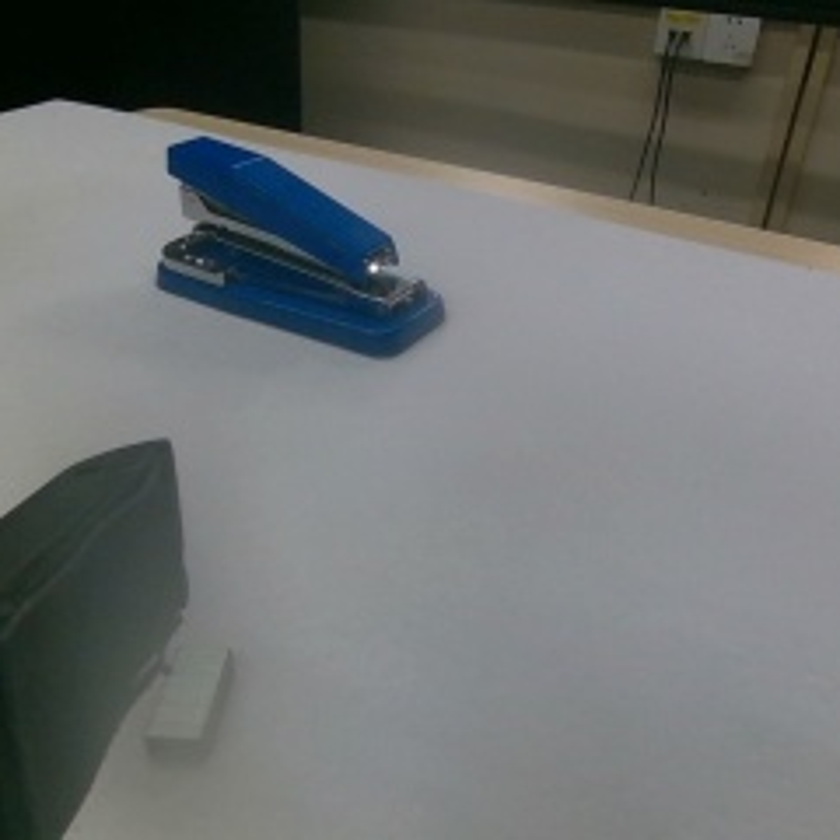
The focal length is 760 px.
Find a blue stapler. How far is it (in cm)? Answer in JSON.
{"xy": [281, 257], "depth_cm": 32.5}
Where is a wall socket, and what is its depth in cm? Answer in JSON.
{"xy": [712, 47], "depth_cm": 131.1}
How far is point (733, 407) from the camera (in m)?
0.283
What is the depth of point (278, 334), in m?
0.318
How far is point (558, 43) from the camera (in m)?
1.414
